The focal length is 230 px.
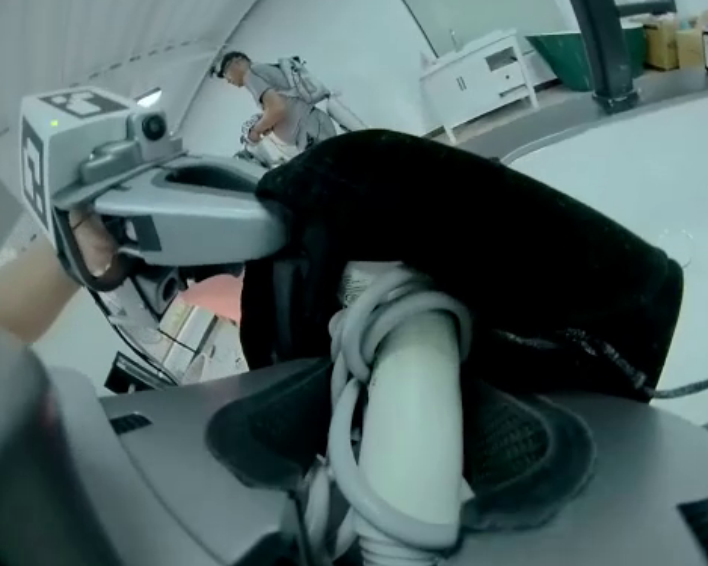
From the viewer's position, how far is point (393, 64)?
6.059 ft

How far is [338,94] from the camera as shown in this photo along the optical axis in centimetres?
227.6

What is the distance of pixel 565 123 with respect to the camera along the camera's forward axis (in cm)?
16.6

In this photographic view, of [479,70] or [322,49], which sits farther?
[322,49]

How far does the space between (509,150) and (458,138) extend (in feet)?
7.80

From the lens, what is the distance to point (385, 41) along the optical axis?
1.67 meters

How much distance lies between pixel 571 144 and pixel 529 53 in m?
2.84

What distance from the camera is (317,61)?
2006 mm

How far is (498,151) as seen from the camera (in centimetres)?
22.5

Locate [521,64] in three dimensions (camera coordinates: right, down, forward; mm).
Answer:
(1401, -1910, 1106)

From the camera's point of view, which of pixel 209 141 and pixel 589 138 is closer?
pixel 589 138

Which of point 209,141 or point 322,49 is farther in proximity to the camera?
point 209,141

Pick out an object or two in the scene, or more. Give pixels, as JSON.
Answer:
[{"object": "black bag", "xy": [517, 242]}, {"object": "hair dryer", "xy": [418, 387]}]

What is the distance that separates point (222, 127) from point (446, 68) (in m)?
3.42

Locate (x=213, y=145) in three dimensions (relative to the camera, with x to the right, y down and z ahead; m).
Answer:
(-2.535, -2.247, 3.345)

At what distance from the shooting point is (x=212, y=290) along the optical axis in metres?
0.92

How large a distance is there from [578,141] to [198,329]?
14.907 ft

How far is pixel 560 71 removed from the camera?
1010 millimetres
